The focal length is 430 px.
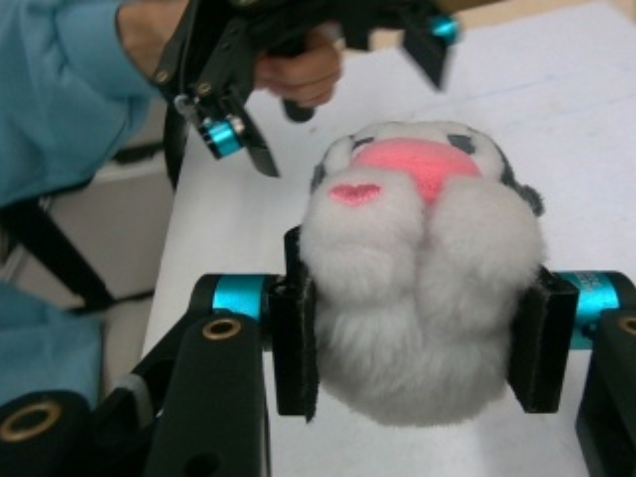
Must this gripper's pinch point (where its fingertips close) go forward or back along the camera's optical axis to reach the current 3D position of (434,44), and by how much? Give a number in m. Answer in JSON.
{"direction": "forward", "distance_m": 0.095}

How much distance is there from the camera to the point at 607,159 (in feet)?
1.096

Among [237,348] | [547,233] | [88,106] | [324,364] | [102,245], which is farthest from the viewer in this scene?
[102,245]

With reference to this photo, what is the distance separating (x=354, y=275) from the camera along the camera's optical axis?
7.9cm

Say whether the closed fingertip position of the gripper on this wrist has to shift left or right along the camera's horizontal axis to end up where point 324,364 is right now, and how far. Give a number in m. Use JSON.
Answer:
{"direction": "left", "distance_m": 0.018}

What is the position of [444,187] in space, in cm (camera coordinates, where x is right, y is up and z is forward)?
(2.6, 1.1, 8.8)

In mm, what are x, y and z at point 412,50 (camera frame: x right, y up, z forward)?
(50, 99, 222)

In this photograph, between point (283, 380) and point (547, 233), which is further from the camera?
point (547, 233)

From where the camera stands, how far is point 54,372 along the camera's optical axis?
1.592 ft

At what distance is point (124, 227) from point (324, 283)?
1557 mm

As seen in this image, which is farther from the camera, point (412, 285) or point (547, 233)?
point (547, 233)

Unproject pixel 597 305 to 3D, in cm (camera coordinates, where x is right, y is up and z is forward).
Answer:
(5.2, -1.2, 7.5)

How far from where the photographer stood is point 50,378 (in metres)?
0.479

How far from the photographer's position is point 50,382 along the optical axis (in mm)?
476

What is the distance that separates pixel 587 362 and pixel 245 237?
10.73 inches

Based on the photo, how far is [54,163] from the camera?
385 mm

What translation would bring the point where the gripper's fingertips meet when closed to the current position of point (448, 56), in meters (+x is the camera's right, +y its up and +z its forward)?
(0.045, 0.096, 0.095)

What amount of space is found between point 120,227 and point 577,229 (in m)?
1.472

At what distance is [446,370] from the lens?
0.081 m

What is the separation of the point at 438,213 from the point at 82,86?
1.069 feet

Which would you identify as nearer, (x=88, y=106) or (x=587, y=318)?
(x=587, y=318)

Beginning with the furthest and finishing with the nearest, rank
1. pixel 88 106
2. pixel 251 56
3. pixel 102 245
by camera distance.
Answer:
pixel 102 245 → pixel 88 106 → pixel 251 56

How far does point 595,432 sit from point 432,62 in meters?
0.189

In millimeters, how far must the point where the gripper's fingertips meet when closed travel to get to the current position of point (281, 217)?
280

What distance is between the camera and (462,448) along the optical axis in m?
0.236

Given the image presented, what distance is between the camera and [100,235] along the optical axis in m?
1.506

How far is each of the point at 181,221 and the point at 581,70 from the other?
421mm
